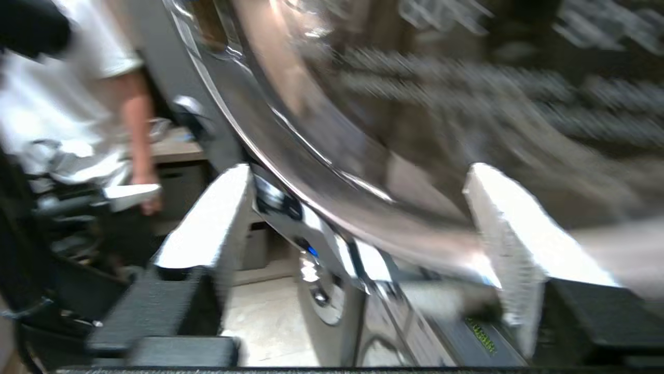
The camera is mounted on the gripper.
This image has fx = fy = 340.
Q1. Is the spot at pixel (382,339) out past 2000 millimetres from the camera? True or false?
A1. false

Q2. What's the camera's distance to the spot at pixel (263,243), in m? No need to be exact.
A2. That's 1.87 metres.

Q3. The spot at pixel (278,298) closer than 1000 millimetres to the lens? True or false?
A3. false

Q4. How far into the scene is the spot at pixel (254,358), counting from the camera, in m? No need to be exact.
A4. Close to 1.50 metres.

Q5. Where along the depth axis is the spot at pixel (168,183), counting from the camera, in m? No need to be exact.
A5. About 1.51 metres.

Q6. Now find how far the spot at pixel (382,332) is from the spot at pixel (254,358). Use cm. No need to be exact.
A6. Close to 92 centimetres.

